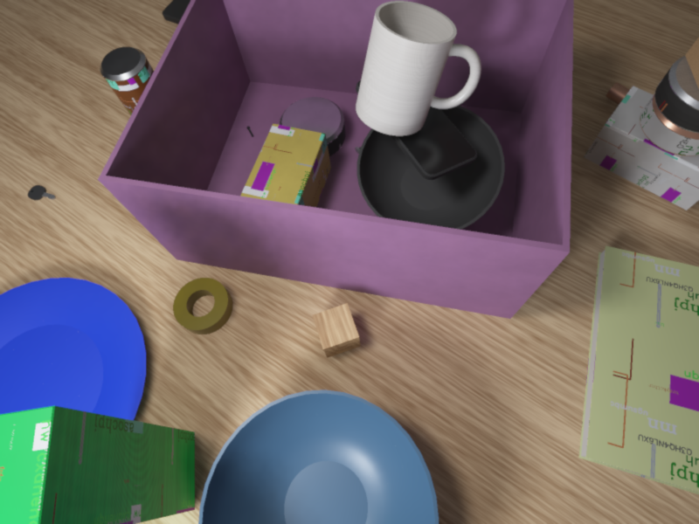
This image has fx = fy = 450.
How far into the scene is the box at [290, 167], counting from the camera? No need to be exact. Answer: 51 cm
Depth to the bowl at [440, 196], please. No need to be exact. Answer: 52 cm
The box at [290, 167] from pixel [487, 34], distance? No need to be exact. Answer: 27 cm
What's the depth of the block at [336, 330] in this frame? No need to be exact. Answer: 46 cm
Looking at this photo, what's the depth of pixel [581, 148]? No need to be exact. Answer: 58 cm
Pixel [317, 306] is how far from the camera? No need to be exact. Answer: 52 cm
